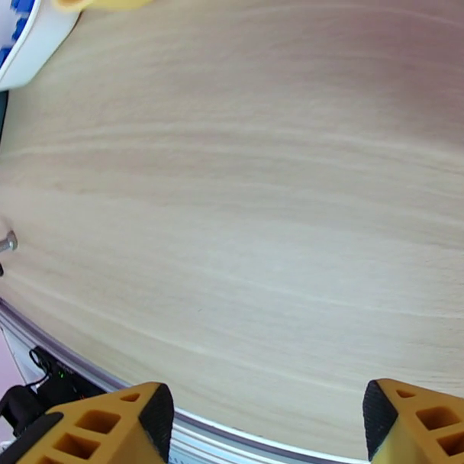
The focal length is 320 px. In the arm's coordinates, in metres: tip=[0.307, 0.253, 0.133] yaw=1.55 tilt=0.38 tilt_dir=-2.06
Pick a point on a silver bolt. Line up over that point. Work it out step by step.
Silver bolt: pixel (10, 242)
Where the gripper would land: (333, 259)
Gap right in the image ≈ -0.419 m
Gap up in the image ≈ -0.027 m, ignoring height (the point only appears above the landing spot because of the viewpoint)
Image right, in the arm's axes = (cos(yaw), sin(yaw)) = (cos(1.55), sin(1.55)) = (0.021, 1.000)
Image up, in the arm's axes = (-sin(yaw), cos(yaw)) = (-1.000, 0.021)
Move = gap right * image right + gap up * image up = -0.419 * (0.021, 1.000) + (-0.027) * (-1.000, 0.021) = (0.018, -0.420) m
New position = tip + move = (0.307, 0.253) + (0.018, -0.420) = (0.325, -0.167) m
Distance to move = sqrt(0.018^2 + (-0.420)^2) = 0.420 m
Lined up already (within 0.02 m)? 0.420 >= 0.02, so no
